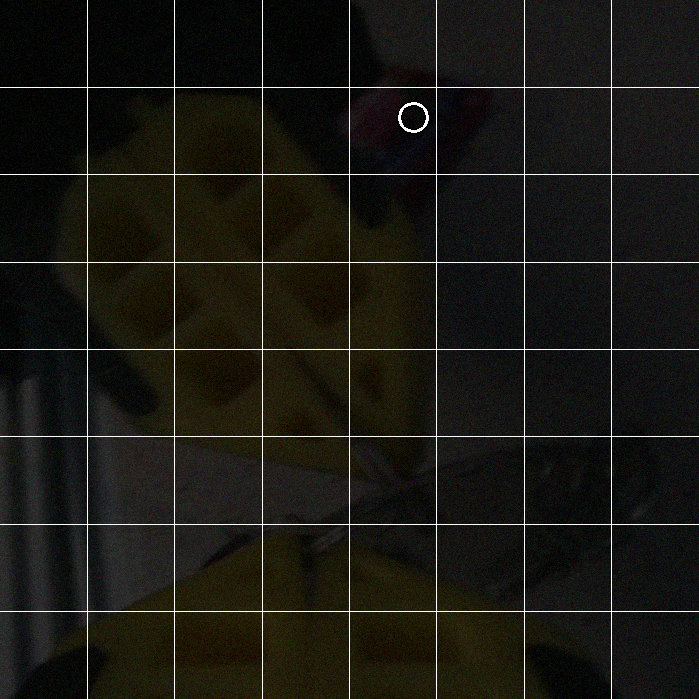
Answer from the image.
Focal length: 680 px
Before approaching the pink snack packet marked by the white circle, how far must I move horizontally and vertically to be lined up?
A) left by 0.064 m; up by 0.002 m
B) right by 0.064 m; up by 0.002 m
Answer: B) right by 0.064 m; up by 0.002 m
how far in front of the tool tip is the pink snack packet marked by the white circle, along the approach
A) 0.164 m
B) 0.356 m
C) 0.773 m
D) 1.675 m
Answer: B) 0.356 m
